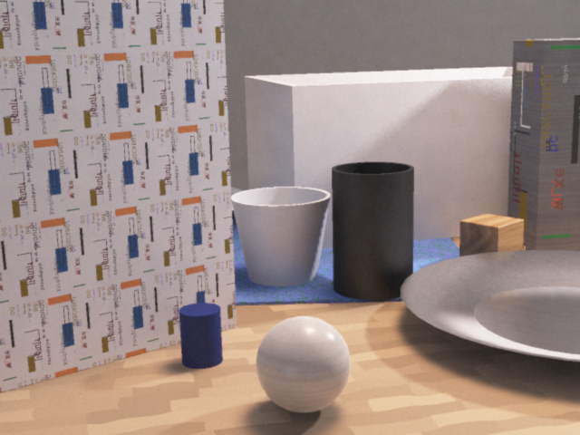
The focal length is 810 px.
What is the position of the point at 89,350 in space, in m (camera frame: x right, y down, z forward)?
(-0.138, 0.091, 0.556)

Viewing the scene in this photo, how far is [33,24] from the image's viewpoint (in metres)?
0.498

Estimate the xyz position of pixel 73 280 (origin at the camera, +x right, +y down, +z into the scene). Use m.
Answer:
(-0.144, 0.042, 0.541)

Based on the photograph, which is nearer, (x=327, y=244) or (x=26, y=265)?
(x=26, y=265)

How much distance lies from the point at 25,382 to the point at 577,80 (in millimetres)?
571

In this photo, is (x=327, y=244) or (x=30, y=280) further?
(x=327, y=244)

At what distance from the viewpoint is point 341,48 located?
4.095 meters

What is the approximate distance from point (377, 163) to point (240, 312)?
0.594 ft

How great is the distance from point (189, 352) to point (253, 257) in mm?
185

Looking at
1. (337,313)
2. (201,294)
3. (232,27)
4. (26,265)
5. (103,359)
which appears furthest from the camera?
(232,27)

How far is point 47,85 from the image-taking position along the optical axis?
509mm

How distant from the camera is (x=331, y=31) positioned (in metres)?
4.087

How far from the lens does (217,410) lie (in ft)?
1.606

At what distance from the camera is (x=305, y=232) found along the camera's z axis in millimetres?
711

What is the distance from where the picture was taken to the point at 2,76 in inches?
19.34

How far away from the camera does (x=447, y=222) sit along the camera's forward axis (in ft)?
2.884

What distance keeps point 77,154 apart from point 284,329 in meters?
0.181
